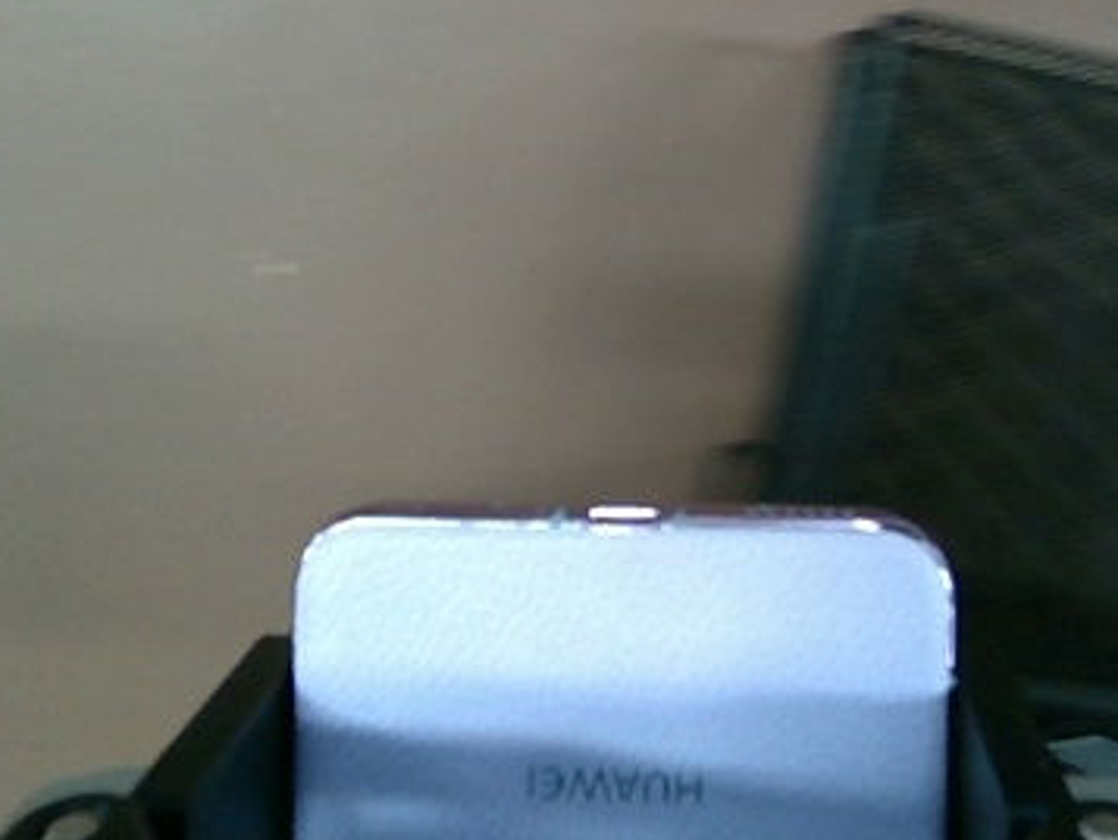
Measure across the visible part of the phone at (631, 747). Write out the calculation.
Actual size ≈ 7.3 cm
Edge pixels: (299, 747), (947, 747)
Size in pixels = 947 - 299 = 648 px
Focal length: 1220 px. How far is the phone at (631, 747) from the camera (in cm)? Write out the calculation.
Distance = focal length · actual size / size in pixels = 1220 · 7.3 / 648 = 13.7 cm
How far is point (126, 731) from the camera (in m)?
0.380
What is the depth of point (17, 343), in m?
0.366
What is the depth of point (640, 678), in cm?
13.4
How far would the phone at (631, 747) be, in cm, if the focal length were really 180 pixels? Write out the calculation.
Distance = focal length · actual size / size in pixels = 180 · 7.3 / 648 = 2.0 cm
